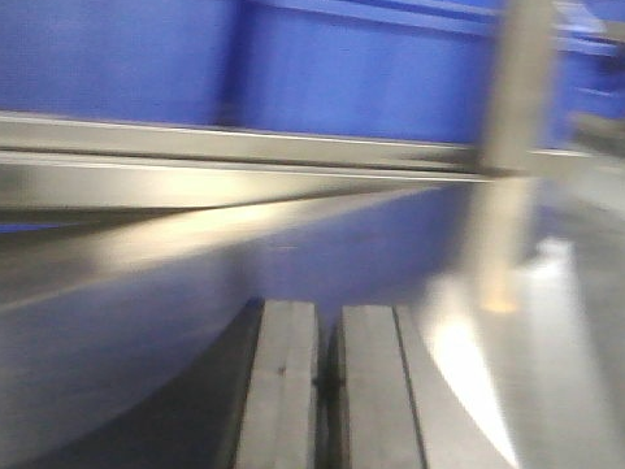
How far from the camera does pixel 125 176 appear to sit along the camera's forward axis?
57.9 cm

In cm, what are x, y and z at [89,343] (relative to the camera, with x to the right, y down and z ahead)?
(-13.7, 6.7, 40.1)

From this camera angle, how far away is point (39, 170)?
55.1 centimetres

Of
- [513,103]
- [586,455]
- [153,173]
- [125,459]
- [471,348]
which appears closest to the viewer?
[125,459]

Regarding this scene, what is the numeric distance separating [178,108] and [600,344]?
476mm

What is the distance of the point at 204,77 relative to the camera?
0.703 meters

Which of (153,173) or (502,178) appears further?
(502,178)

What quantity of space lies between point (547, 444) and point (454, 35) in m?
0.563

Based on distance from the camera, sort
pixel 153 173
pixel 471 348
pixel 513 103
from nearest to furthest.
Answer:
pixel 471 348, pixel 153 173, pixel 513 103

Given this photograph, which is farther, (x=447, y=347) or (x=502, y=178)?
(x=502, y=178)

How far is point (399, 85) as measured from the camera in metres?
0.772

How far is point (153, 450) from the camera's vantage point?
0.234 feet

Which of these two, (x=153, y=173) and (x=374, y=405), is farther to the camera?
(x=153, y=173)

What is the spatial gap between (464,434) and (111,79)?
0.642 m

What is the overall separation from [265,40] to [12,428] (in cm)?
49.2

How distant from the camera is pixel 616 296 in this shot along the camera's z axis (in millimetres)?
526

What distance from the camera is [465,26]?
2.588ft

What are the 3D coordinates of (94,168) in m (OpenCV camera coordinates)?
(-0.193, -0.059, 0.568)

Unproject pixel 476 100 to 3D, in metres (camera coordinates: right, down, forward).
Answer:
(0.206, -0.168, 0.803)

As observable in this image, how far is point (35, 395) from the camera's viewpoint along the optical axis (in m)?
0.350

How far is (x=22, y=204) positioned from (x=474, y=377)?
0.393 m

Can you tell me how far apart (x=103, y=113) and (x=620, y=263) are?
524mm

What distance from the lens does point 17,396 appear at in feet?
1.140
